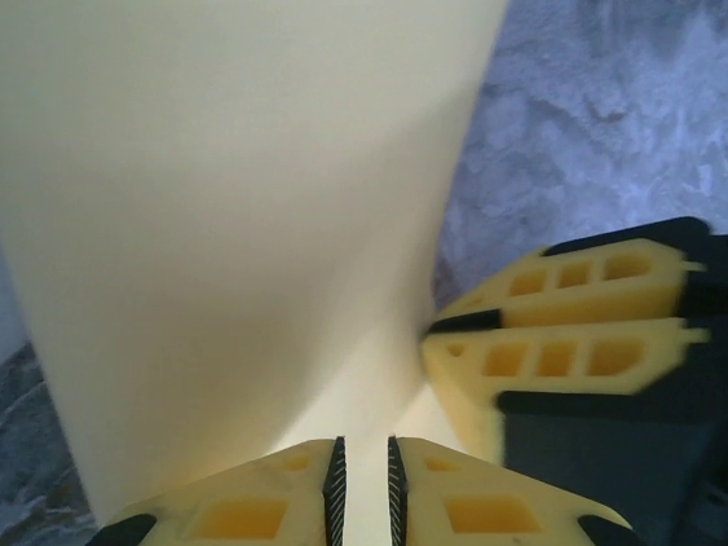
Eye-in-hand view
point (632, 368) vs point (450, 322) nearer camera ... point (632, 368)
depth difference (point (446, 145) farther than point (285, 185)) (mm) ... 35
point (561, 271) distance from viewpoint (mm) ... 128
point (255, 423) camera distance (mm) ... 103
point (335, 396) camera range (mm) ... 118
